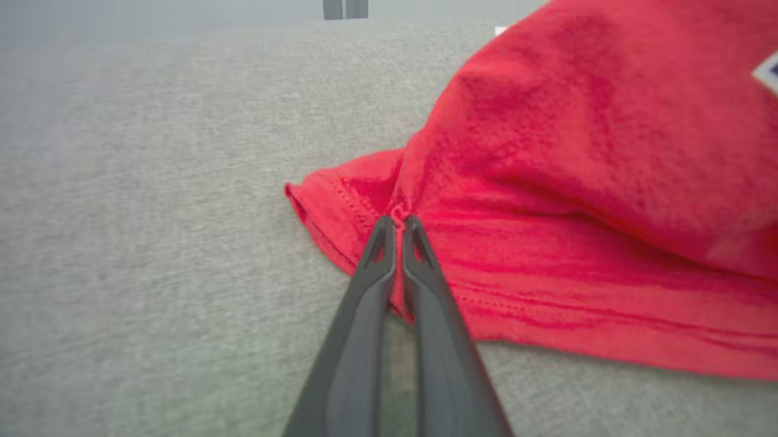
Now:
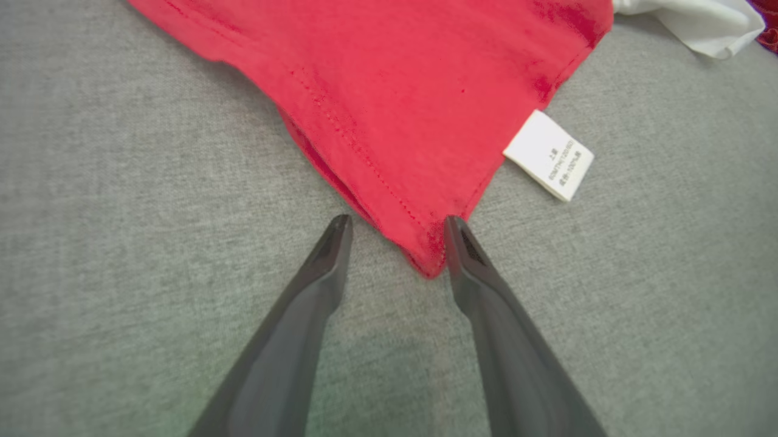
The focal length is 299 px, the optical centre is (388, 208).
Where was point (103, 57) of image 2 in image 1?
[172, 355]
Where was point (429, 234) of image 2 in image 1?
moved
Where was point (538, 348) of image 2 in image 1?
on the gripper
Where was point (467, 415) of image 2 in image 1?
out of view
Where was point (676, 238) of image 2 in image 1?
out of view
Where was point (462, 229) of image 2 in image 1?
on the gripper
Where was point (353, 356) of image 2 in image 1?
out of view
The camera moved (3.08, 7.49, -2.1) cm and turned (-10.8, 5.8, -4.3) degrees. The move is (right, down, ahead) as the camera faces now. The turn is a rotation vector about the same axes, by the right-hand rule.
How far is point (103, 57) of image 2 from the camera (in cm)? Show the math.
Match in image 1: (172, 355)
Lens distortion: too large to triangulate
Depth by eye ≈ 10.1 cm
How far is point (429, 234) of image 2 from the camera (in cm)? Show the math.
Match in image 1: it moved, so can't triangulate
Depth by eye ≈ 10.0 cm
